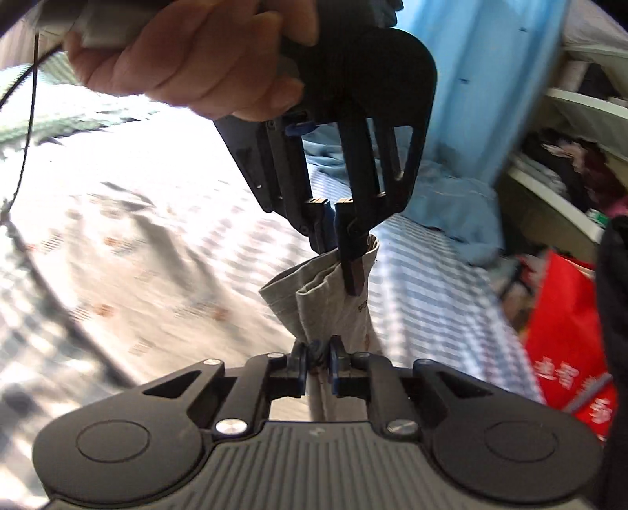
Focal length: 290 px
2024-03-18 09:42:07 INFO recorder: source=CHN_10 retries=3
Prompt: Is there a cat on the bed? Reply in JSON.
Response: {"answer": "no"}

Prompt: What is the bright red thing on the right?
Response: It looks like a red bag with white writing on it.

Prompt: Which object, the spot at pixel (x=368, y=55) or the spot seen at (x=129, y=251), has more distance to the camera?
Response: The spot seen at (x=129, y=251)

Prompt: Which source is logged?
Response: CHN_10

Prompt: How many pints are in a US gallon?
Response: 8 pints

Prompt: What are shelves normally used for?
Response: Storing things

